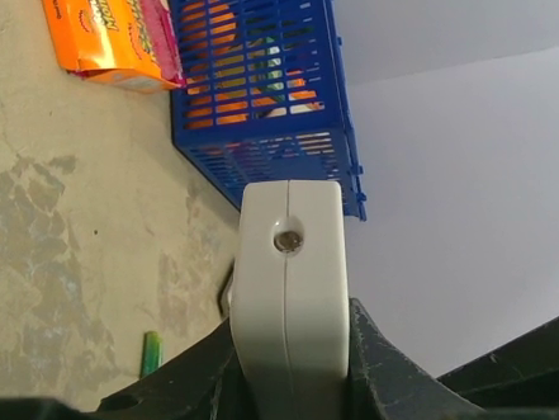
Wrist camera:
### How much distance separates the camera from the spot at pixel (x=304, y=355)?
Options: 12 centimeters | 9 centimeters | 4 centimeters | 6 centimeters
9 centimeters

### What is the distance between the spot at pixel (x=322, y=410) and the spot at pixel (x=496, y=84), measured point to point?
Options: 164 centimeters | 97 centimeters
97 centimeters

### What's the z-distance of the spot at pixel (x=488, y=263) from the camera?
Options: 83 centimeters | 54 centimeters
83 centimeters

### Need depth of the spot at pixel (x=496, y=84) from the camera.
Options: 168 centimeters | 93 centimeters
93 centimeters

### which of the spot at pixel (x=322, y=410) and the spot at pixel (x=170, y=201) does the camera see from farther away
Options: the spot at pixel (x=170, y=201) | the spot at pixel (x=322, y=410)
the spot at pixel (x=170, y=201)

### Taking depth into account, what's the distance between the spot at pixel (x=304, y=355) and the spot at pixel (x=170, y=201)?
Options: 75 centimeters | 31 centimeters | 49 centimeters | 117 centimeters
49 centimeters

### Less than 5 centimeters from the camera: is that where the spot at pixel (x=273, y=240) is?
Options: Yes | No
No

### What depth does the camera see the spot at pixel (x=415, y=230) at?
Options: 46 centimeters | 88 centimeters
88 centimeters

